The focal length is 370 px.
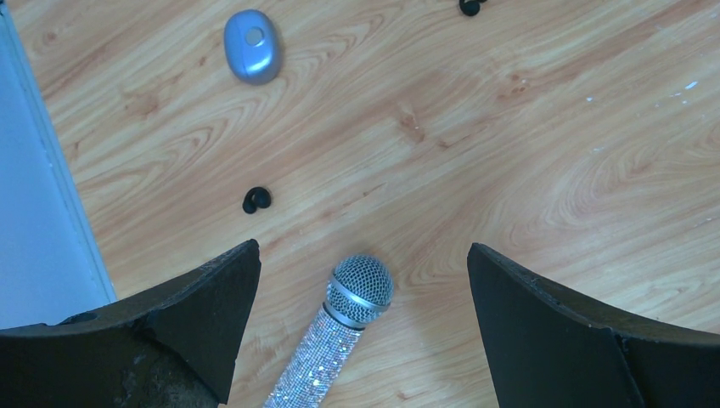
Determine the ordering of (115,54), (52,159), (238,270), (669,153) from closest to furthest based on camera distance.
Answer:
(238,270)
(669,153)
(115,54)
(52,159)

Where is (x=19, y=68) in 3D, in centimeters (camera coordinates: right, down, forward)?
(-40.2, -16.1, 42.1)

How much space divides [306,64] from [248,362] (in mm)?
271

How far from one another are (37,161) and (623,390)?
1.768 ft

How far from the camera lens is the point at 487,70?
30.0 centimetres

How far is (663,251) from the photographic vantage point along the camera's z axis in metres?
0.269

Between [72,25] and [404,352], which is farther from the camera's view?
[72,25]

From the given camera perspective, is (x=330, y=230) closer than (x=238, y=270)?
No

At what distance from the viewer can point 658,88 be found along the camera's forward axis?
276mm

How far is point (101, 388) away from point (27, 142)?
48.9 cm

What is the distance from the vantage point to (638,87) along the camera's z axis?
27.8cm

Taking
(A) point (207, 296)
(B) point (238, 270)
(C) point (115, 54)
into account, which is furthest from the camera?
(C) point (115, 54)

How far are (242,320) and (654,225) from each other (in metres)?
0.296

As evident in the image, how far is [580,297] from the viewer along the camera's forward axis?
0.093 meters

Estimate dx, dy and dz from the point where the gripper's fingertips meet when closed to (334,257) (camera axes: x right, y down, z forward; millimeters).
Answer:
(-26, 25, 165)

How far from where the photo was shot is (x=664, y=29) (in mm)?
277

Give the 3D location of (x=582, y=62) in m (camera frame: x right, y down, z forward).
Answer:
(0.170, -0.114, 0.287)

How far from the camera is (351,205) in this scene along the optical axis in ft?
1.032

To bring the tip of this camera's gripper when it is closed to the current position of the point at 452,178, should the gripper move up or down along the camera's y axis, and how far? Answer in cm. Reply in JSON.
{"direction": "up", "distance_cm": 4.1}

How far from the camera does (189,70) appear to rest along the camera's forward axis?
1.150ft

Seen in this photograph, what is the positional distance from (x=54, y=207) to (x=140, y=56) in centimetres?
19.3

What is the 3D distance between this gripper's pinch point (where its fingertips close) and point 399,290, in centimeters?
16.4

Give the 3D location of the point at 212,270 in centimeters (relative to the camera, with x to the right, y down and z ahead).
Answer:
(-4.5, 1.9, 10.8)

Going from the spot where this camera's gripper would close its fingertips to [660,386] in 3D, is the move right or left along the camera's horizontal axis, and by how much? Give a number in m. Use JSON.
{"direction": "right", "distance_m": 0.046}

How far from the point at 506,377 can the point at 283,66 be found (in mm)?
310

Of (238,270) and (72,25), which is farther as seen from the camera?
(72,25)

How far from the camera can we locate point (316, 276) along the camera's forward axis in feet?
1.039
